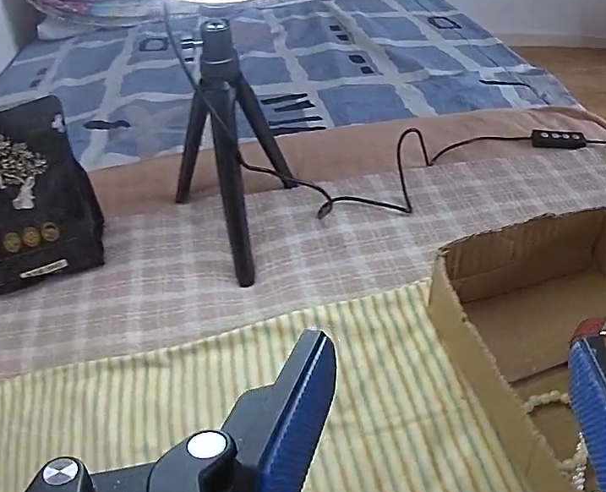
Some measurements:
(1) closest to cam between the spot at pixel x=308, y=16 and the spot at pixel x=488, y=290?
Solution: It looks like the spot at pixel x=488, y=290 is nearer.
(2) Is the spot at pixel x=314, y=382 further back in the scene than the spot at pixel x=194, y=428? Reply YES or NO.
Solution: NO
(3) whether the spot at pixel x=597, y=253 is farther from the viewer than the spot at pixel x=503, y=390
Reply YES or NO.
Solution: YES
(4) Q: distance between the spot at pixel x=597, y=253 and the spot at pixel x=314, y=382?
Solution: ~35.8 cm
(5) How much distance separates the camera from the spot at pixel x=108, y=332?
Solution: 38.2 cm from the camera.
